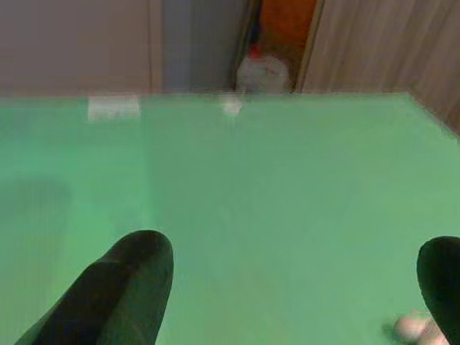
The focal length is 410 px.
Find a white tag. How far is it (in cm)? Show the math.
Position in the image: (112, 107)
Opposite edges: (88, 109), (138, 107)
Size in the image = sqrt((138 - 88)**2 + (109 - 107)**2) = 50 px
Real size ~ 4.3 cm
Depth = focal length * real size / size in the image = 410 * 4.3 / 50 = 35.3 cm
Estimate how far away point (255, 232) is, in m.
0.278
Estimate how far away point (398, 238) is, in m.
0.298
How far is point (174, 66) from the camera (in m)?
1.034
